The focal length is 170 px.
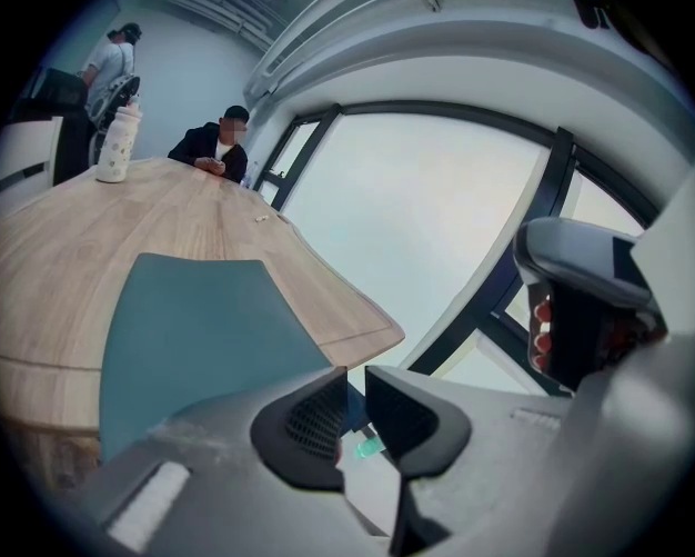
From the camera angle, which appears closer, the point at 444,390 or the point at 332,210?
the point at 444,390

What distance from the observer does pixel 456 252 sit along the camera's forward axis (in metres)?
0.583

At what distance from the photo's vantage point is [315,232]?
1.126 m

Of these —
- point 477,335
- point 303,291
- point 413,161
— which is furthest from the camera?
point 413,161

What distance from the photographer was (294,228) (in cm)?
67.6

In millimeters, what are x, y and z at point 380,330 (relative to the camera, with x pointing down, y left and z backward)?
(103, -64, -316)

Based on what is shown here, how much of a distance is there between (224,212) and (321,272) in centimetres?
31.5

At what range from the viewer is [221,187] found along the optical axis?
0.617 metres

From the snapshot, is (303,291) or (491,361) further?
(491,361)

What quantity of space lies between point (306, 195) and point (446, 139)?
1.046 m

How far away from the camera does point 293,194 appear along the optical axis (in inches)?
54.68

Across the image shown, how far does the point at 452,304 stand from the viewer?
21.22 inches

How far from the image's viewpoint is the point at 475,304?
45.0 cm

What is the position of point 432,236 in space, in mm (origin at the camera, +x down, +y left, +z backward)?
(-180, -359, -652)

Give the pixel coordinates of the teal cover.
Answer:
(192, 338)

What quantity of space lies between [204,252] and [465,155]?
3.259ft

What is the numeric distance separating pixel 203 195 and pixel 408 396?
0.668 metres

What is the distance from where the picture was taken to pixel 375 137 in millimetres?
901
